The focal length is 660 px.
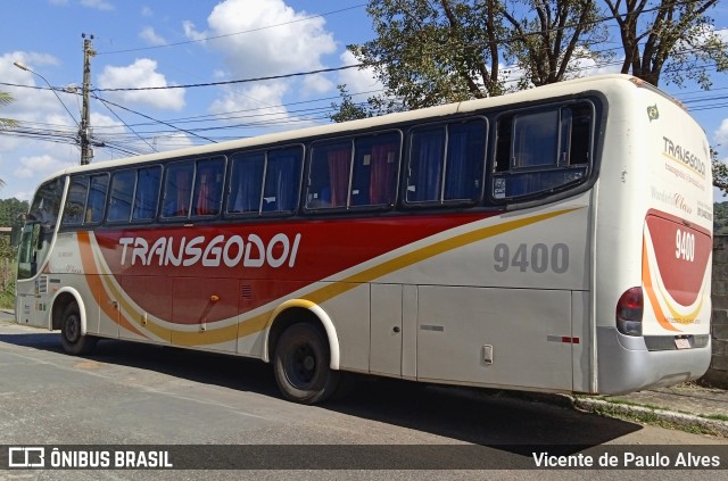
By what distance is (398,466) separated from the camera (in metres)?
5.62

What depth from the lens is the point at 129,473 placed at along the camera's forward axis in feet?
17.5

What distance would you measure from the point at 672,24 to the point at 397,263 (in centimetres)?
871

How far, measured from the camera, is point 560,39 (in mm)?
13664

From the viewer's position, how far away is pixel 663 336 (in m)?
6.08

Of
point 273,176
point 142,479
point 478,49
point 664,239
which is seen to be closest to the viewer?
point 142,479

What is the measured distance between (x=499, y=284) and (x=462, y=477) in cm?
189

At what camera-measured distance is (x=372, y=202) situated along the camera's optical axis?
301 inches

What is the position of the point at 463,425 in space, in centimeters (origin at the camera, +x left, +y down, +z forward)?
(-109, 202, 725)

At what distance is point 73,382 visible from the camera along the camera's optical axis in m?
9.18

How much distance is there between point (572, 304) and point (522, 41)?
9.30 m

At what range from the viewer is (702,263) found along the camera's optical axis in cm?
710

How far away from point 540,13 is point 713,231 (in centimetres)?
716

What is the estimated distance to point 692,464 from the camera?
236 inches

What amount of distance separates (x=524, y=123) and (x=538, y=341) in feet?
6.95

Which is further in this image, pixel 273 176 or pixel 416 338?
pixel 273 176

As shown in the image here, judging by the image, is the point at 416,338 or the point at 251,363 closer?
the point at 416,338

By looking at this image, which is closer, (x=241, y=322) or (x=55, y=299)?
(x=241, y=322)

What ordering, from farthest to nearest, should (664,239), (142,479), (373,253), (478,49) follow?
(478,49), (373,253), (664,239), (142,479)

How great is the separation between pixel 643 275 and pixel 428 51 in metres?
8.30

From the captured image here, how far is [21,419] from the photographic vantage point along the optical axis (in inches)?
276

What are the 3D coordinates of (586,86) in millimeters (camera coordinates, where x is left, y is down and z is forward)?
(-2064, -1425, 6168)

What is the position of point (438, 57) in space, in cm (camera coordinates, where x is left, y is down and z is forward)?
(-146, -360, 1305)
